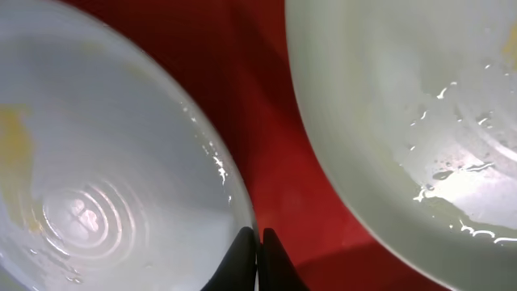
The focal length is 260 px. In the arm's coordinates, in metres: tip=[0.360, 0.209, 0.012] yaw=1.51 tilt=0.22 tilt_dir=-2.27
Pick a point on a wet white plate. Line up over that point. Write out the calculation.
Wet white plate: at (126, 211)
Spot straight below the gripper: (263, 215)
Gap right in the image: about -0.064 m
Gap up in the image: about -0.004 m
Image right, in the arm's axes = (cos(yaw), sin(yaw)) = (cos(1.51), sin(1.51)) = (0.061, 0.998)
Image up, in the arm's axes = (-sin(yaw), cos(yaw)) = (-0.998, 0.061)
Move = gap right * image right + gap up * image up = -0.064 * (0.061, 0.998) + (-0.004) * (-0.998, 0.061) = (0.000, -0.064) m
New position = tip + move = (0.360, 0.209) + (0.000, -0.064) = (0.360, 0.145) m
Length of the move = sqrt(0.000^2 + (-0.064)^2) = 0.064 m
Lined up to begin with (within 0.02 m)? 0.064 >= 0.02, so no
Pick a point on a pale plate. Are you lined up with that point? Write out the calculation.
Pale plate: at (405, 75)
Spot straight below the gripper: (263, 215)
Gap right in the image: about 0.045 m
Gap up in the image: about 0.058 m
Image right, in the arm's axes = (cos(yaw), sin(yaw)) = (cos(1.51), sin(1.51)) = (0.061, 0.998)
Image up, in the arm's axes = (-sin(yaw), cos(yaw)) = (-0.998, 0.061)
Move = gap right * image right + gap up * image up = 0.045 * (0.061, 0.998) + 0.058 * (-0.998, 0.061) = (-0.055, 0.048) m
New position = tip + move = (0.360, 0.209) + (-0.055, 0.048) = (0.305, 0.257) m
Length of the move = sqrt((-0.055)^2 + 0.048^2) = 0.073 m
Lined up (within 0.02 m)? 0.073 >= 0.02, so no
